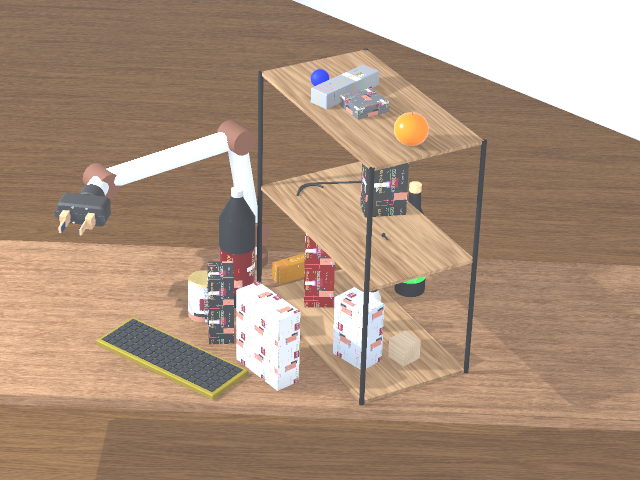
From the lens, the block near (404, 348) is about 4.21 metres away.
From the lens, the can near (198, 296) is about 4.35 metres away.
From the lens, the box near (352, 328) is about 4.19 metres away.
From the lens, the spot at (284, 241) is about 6.44 metres away.
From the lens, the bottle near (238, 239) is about 4.35 metres away.
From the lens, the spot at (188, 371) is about 4.19 metres away.
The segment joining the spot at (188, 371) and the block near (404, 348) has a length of 0.50 metres.
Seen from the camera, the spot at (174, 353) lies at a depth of 4.25 metres.
